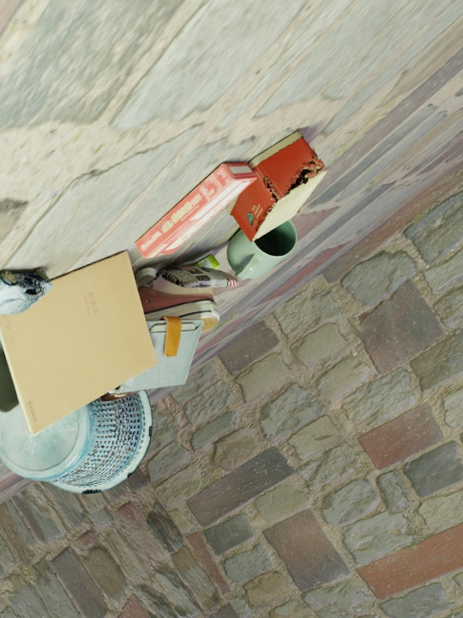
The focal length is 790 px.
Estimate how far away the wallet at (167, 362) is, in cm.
104.1
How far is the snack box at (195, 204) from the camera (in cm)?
95.3
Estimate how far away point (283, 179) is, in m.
0.992
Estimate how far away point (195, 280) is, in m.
1.189
